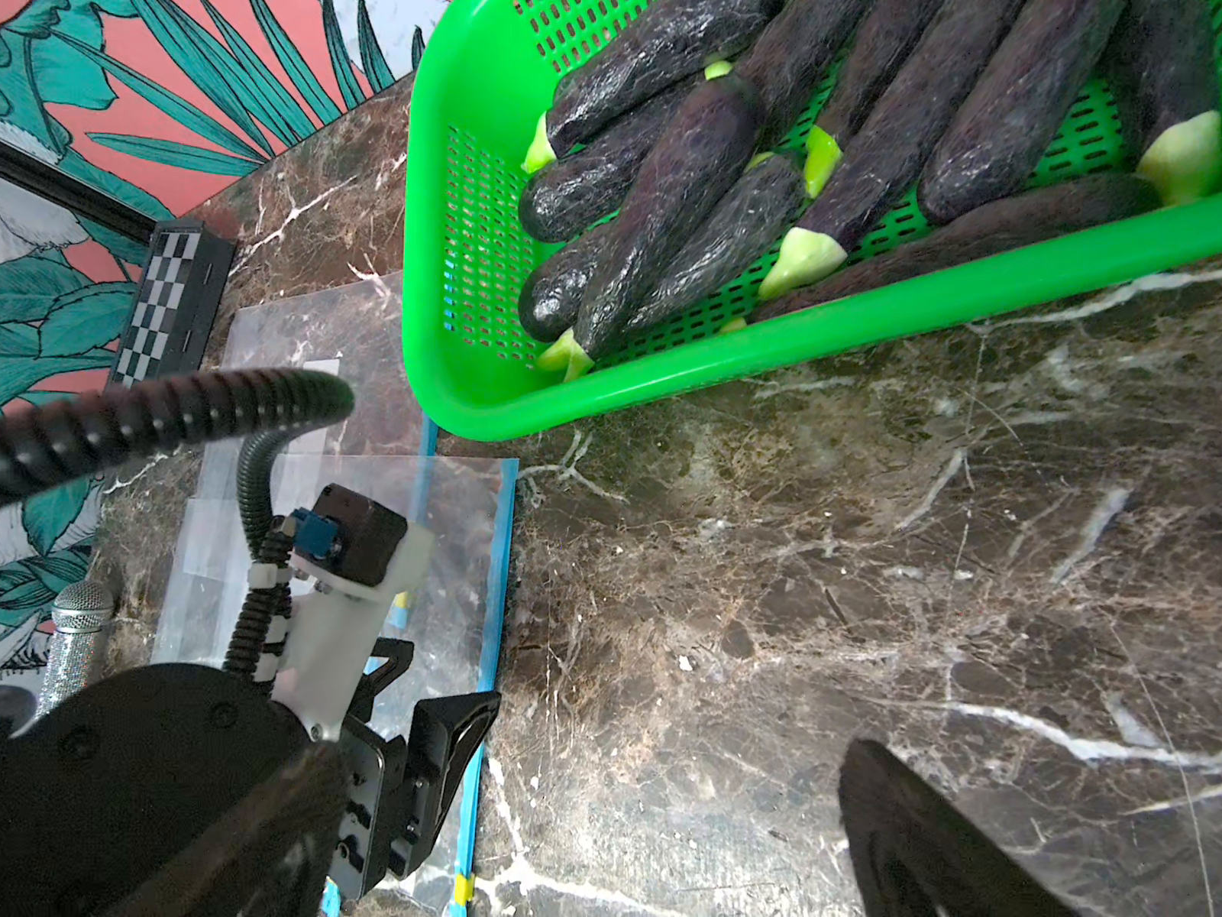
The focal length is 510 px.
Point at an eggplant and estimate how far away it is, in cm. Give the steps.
Pixel: (1009, 119)
Endpoints: (977, 80), (1057, 130)
Span in the image = √((1057 - 977)² + (130 - 80)²) = 94 px
True span ≈ 3.6 cm
Depth = focal length · true span / span in the image = 510 · 3.6 / 94 = 19.5 cm
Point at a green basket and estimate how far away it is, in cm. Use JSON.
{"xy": [505, 46], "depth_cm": 30.9}
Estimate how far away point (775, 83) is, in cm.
25.8
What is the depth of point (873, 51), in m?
0.24
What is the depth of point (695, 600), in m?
0.28
